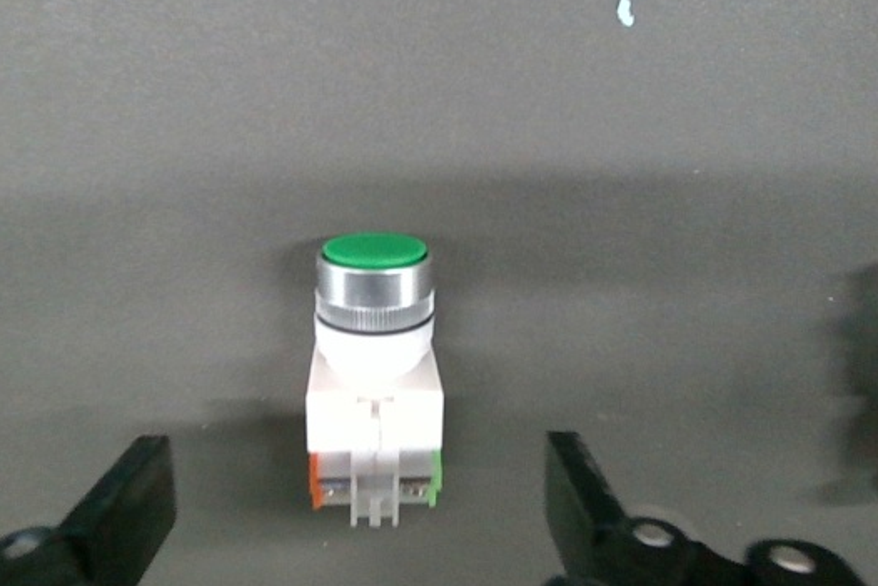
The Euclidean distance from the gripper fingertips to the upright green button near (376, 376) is 3.7 cm.
